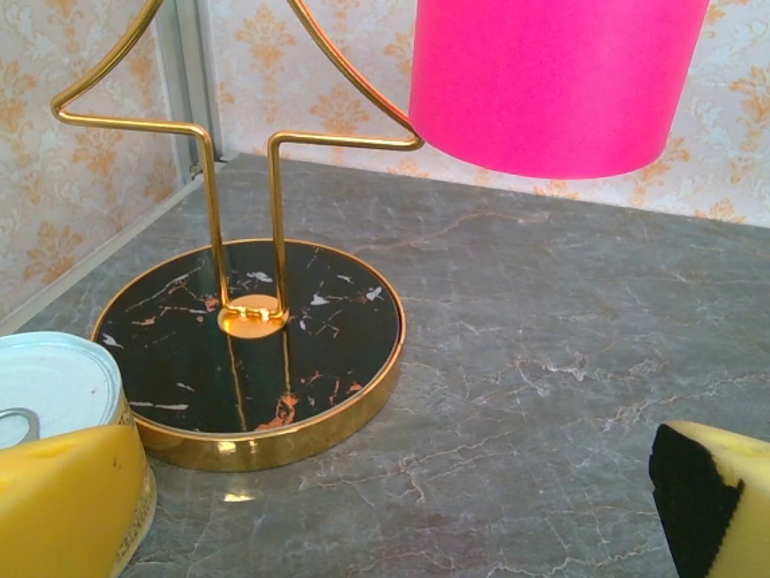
As viewed by the camera, the gripper fingers sit, relative to the can located at 30,387, on the right.
For the gold stand located at 247,344 to end up where the can located at 30,387 is, the camera-frame move is 5cm to the left, 0cm down and 8cm back.
